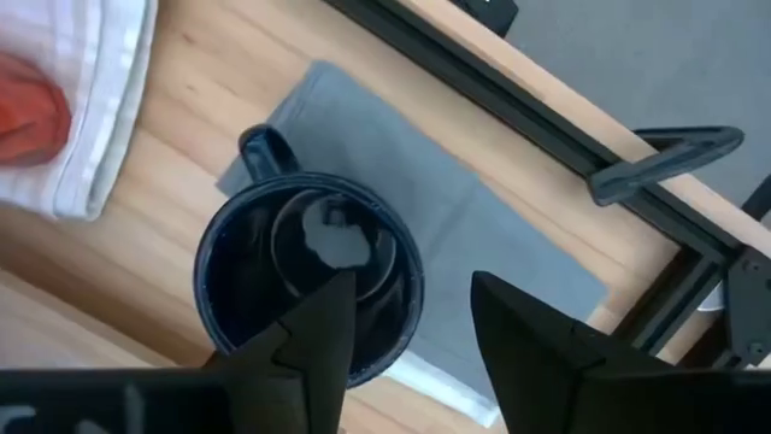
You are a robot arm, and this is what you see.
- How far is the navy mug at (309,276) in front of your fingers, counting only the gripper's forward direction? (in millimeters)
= 108
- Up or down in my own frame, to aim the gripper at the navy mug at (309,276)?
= down
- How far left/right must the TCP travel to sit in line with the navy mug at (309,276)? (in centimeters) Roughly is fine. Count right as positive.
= -5
